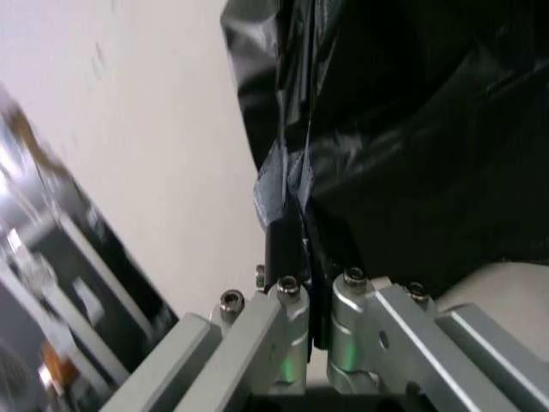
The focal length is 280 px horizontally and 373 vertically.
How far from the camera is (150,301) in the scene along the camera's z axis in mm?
1171

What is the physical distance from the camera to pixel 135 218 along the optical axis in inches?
25.00

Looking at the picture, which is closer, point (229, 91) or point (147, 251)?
point (229, 91)

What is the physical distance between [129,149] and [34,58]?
0.233 meters

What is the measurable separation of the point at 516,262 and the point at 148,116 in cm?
52.6

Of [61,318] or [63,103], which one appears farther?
[61,318]

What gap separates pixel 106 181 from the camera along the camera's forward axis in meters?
0.623

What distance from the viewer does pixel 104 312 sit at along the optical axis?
103.8cm

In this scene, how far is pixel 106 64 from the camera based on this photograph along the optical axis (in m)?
0.463

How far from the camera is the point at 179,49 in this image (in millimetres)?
385

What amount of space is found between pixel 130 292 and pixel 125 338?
133 millimetres

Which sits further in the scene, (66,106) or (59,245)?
(59,245)

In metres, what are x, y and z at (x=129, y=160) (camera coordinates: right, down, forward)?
(-0.282, -0.072, 0.550)

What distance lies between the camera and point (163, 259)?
661 millimetres

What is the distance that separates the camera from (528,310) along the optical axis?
315 mm

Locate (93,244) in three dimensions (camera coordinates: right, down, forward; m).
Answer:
(-0.689, 0.102, 1.071)

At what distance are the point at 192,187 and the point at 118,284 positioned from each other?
775 millimetres
